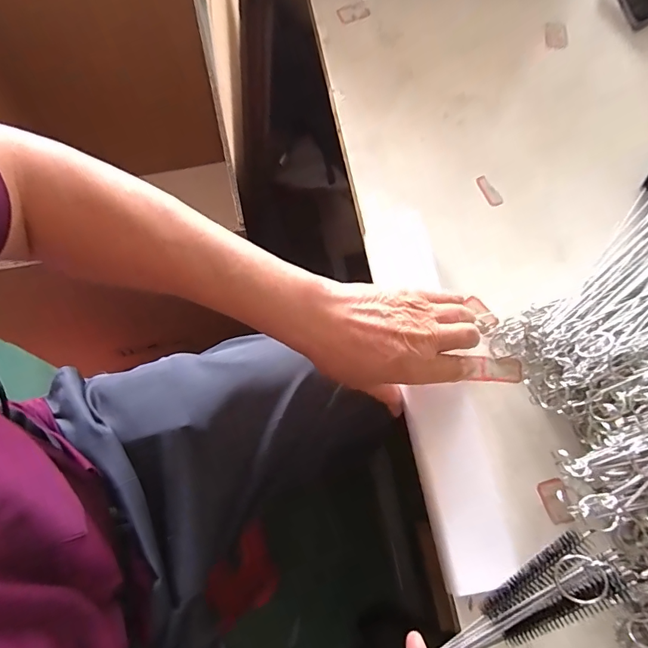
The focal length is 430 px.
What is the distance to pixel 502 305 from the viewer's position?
0.424 m

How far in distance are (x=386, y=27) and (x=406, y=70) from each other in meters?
0.061

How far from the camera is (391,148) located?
0.491m

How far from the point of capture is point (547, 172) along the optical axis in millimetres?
484

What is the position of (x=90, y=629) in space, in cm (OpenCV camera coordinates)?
(-14.4, 18.9, 23.1)

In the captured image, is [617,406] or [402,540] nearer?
[617,406]

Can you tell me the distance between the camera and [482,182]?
1.560ft

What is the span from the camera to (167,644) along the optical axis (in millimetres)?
333

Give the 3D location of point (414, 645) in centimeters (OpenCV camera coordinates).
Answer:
(6.5, 23.2, 28.3)

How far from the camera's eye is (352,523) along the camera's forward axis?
0.660 metres

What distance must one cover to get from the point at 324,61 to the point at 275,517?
0.628 m

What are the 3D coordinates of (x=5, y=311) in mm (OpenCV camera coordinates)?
(-422, -12, 548)

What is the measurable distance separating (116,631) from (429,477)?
10.43 inches

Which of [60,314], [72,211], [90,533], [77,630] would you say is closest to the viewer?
[77,630]

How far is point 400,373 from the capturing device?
0.334 metres

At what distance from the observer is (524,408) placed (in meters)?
0.393

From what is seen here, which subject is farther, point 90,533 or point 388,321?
point 388,321

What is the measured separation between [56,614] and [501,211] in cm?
49.3

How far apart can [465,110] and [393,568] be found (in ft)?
1.963

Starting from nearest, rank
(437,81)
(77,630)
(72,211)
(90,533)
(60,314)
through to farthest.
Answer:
(77,630)
(90,533)
(72,211)
(437,81)
(60,314)

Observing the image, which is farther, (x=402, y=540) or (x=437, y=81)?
(x=402, y=540)

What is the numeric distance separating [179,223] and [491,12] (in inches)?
17.97

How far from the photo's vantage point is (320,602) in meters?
0.585
